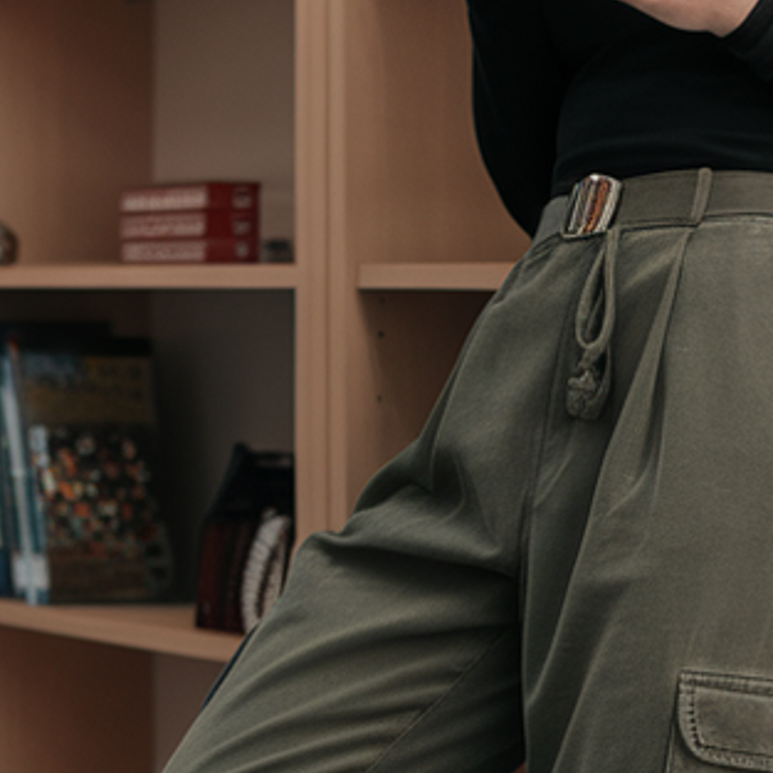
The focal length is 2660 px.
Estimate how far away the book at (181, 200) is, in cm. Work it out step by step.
Opposite edges: (119, 200), (259, 200)
Actual span ≈ 14.9 cm
Apparent span = 259 - 119 = 140 px
Distance = focal length * actual span / apparent span = 2660 * 14.9 / 140 = 283.1 cm
